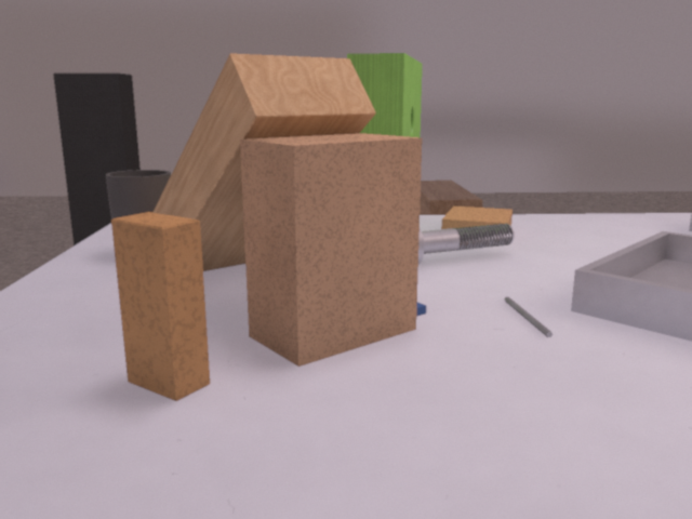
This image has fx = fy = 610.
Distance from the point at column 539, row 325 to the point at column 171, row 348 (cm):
21.9 cm
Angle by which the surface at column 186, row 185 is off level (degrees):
90 degrees
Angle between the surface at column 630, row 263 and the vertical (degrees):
0 degrees
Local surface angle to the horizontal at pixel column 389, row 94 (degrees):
90 degrees
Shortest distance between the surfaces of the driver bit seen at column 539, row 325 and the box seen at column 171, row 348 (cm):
19.6 cm
